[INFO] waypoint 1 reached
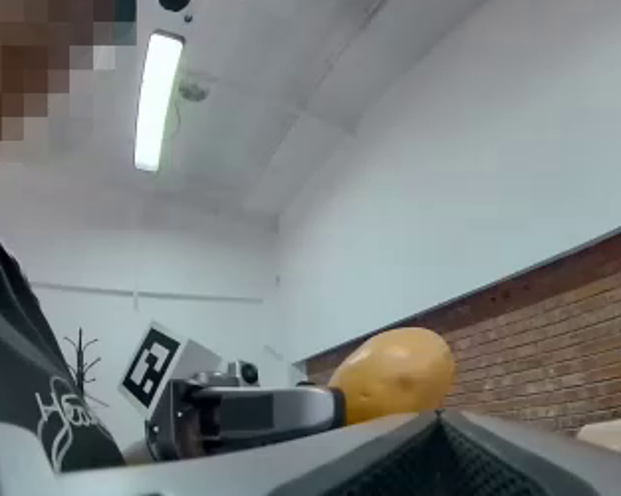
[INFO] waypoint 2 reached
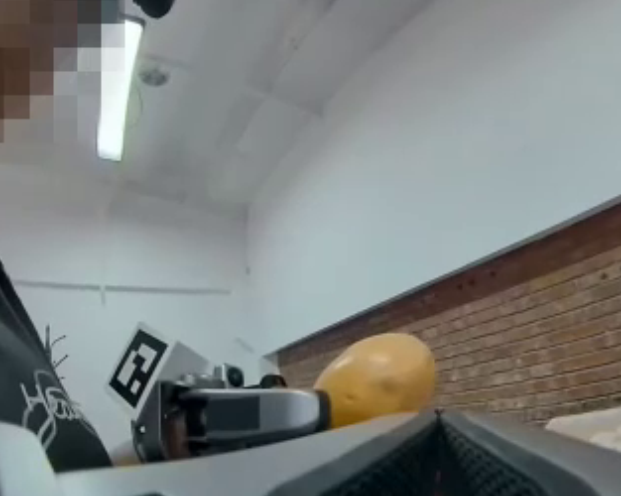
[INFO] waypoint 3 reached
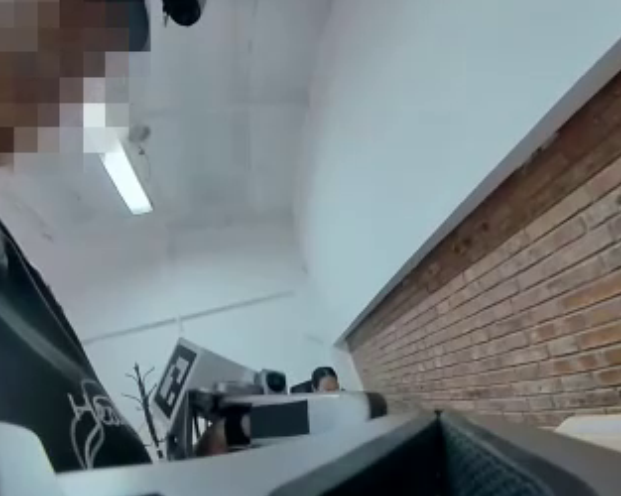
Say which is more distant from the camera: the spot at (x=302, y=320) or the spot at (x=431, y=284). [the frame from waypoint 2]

spot at (x=302, y=320)

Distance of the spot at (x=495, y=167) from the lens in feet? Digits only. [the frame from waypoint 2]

3.5

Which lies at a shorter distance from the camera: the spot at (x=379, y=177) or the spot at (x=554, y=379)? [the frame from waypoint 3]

spot at (x=554, y=379)

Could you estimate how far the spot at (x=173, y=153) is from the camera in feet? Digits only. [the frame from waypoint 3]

9.5

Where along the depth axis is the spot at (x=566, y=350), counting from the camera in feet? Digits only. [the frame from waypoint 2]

2.6

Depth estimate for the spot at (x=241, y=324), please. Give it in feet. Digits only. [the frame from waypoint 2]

11.1

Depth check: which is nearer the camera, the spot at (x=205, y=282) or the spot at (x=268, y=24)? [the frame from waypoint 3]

spot at (x=268, y=24)

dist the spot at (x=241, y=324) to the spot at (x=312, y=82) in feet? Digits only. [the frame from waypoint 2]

8.1

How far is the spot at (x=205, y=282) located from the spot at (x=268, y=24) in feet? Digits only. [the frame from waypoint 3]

8.9

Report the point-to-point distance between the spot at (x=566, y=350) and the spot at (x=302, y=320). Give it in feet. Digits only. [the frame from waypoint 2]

6.2

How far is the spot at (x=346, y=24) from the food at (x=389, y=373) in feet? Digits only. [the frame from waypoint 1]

7.6

